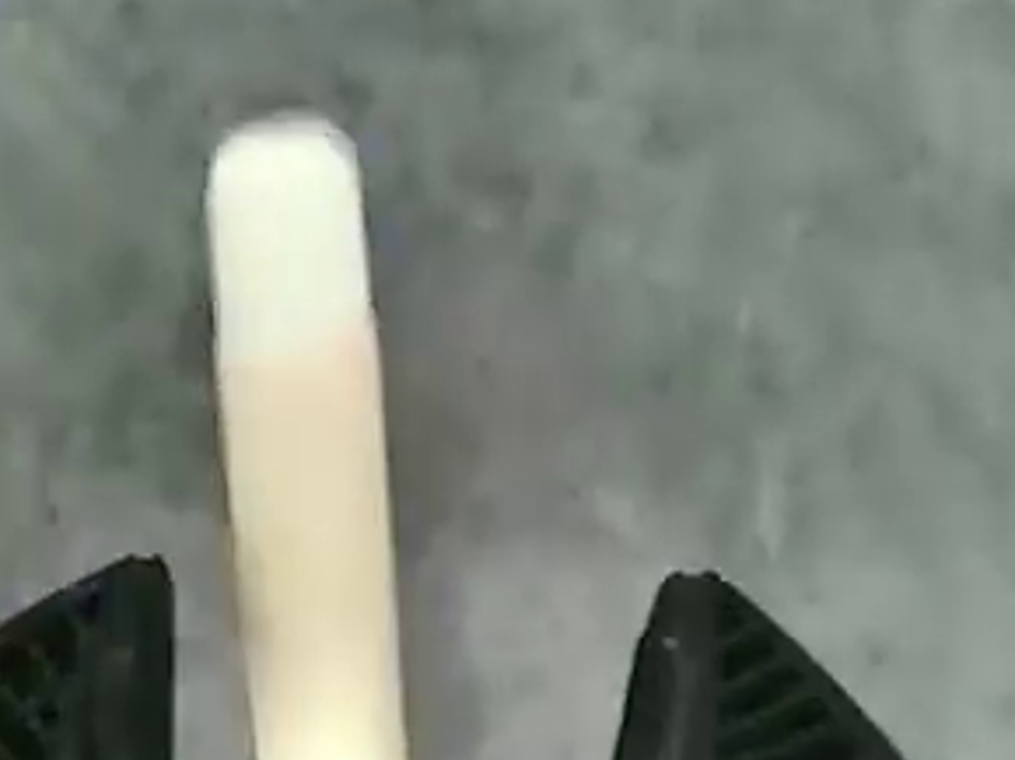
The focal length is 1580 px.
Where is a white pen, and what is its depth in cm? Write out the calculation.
Location: (309, 534)
Endpoints: (246, 663), (397, 654)
Size in the image = √((397 − 246)² + (663 − 654)²) = 151 px
Real size ≈ 1.2 cm
Depth = focal length × real size / size in the image = 1580 × 1.2 / 151 = 12.6 cm
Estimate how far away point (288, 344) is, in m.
0.12
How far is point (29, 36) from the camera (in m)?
0.12
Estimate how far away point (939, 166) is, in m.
0.12
